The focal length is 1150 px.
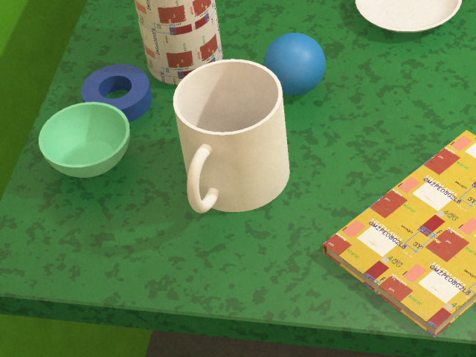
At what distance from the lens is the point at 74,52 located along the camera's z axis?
1163 millimetres

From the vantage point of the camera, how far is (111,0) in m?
1.214

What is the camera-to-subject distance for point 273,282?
0.941 m

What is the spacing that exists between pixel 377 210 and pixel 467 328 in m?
0.130

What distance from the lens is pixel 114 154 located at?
101.1 centimetres

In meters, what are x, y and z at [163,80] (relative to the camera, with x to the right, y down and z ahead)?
(-0.072, -0.094, 1.109)

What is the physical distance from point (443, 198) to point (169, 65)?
11.54 inches

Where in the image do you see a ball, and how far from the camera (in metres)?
[296,62], 1.046 metres

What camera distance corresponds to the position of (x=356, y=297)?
922mm

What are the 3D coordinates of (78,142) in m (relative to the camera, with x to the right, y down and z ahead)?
(-0.147, -0.033, 1.067)

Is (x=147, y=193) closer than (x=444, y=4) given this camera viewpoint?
Yes

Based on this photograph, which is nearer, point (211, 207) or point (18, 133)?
point (211, 207)

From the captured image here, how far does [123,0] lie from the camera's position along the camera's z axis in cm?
121.2

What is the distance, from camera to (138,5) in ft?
3.461

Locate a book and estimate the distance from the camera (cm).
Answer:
(419, 240), 93.9 cm

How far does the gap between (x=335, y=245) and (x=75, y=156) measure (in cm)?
26.6

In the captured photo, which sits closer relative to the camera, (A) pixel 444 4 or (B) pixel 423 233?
(B) pixel 423 233

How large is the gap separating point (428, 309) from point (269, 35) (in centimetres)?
37.4

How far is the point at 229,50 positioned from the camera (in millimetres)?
1141
